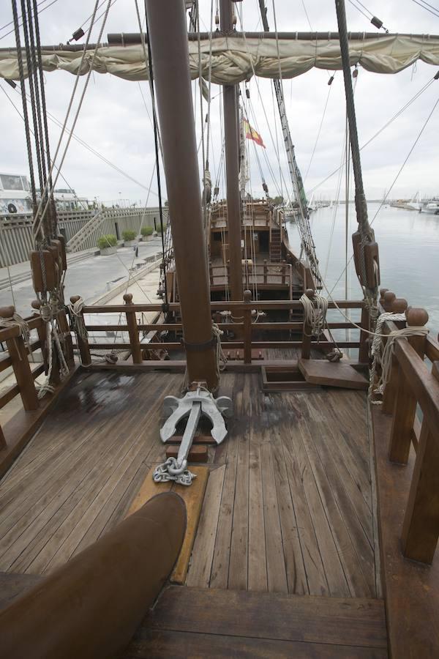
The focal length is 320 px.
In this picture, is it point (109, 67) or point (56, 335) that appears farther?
point (109, 67)

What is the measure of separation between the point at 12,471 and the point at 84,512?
33.8 inches

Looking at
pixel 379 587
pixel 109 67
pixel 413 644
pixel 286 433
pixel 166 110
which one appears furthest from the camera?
pixel 109 67

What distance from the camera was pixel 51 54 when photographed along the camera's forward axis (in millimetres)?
5543

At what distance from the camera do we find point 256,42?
17.8ft

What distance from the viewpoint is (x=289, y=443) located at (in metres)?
2.71

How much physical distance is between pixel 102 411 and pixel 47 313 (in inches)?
46.3

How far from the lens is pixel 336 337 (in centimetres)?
1202

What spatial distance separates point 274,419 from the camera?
303cm

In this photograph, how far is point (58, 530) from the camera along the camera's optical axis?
2.02 metres

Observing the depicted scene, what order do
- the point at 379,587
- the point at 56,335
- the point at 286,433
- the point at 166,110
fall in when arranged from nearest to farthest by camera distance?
1. the point at 379,587
2. the point at 166,110
3. the point at 286,433
4. the point at 56,335

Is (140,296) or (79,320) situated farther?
(140,296)

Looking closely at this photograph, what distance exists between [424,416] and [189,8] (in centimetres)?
944

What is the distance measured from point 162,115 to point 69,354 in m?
2.81

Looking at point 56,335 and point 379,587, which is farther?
point 56,335

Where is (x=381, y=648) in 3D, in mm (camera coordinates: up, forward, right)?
(-1333, 1343, 678)

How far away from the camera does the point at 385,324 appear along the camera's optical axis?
2.35m

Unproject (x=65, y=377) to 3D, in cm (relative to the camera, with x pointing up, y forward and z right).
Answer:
(-56, 375, -180)

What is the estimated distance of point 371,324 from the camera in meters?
3.13

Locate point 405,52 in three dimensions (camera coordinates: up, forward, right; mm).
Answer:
(4835, 5605, 3251)

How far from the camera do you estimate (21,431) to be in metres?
2.86

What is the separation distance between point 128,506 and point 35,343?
6.63 feet

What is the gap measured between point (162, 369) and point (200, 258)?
1759 mm
